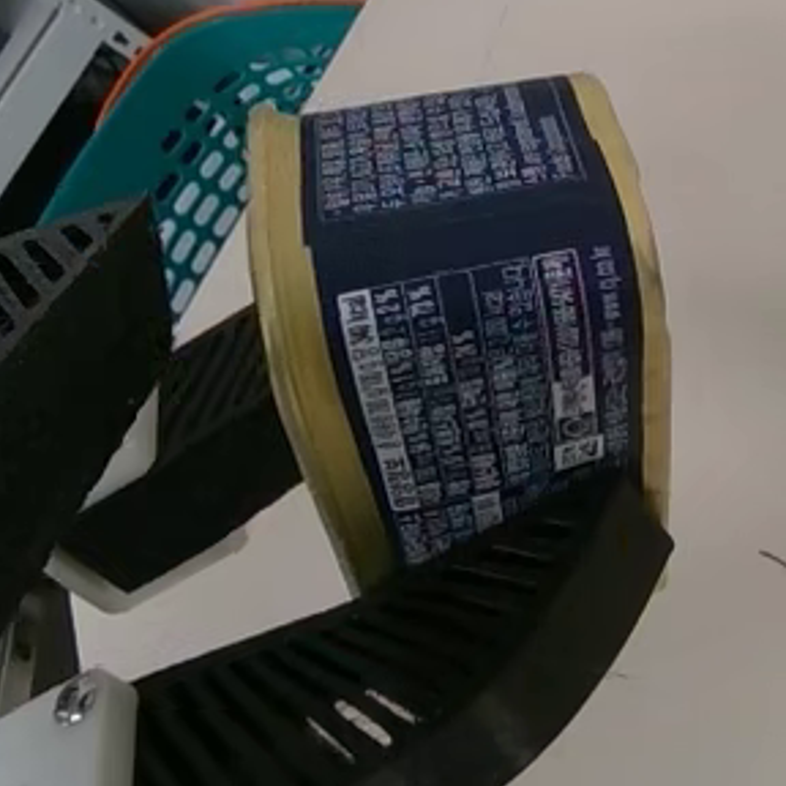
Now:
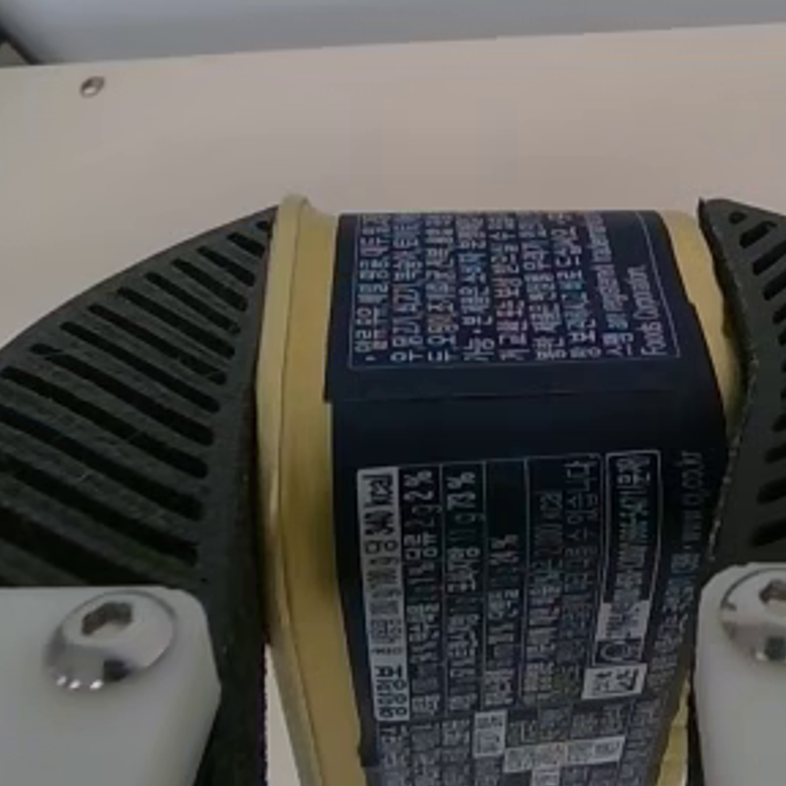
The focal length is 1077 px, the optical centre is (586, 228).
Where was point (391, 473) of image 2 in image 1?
moved
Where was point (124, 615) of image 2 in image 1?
on the gripper
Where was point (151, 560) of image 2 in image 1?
on the gripper
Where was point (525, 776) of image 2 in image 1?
moved
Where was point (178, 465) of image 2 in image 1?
on the gripper
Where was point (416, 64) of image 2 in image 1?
out of view
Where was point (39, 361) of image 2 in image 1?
on the gripper
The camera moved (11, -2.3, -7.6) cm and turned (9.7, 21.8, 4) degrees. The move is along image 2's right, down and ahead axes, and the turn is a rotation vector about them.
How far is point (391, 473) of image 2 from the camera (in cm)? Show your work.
Same point in image 1: it moved, so can't triangulate
Depth ≈ 9.2 cm
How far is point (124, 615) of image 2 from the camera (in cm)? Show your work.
Same point in image 1: it moves with the camera, so can't triangulate
Depth ≈ 6.2 cm
